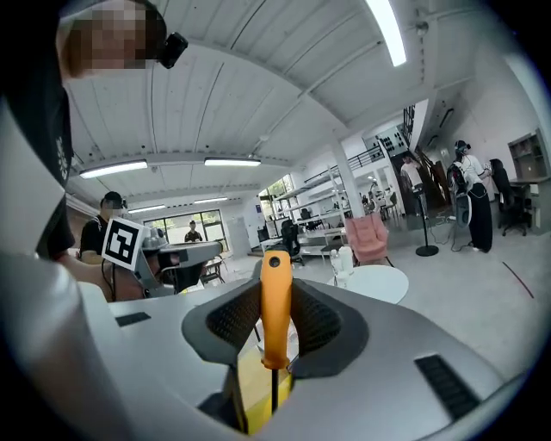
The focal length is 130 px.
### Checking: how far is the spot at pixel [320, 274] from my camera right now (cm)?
236.4 cm.

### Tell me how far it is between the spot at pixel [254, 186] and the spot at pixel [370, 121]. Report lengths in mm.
4321 mm.

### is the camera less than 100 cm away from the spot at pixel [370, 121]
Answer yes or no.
No.

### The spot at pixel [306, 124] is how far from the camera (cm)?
230.9 cm.

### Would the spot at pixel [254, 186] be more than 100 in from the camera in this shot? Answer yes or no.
Yes.

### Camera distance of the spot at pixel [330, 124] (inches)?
93.9 in.

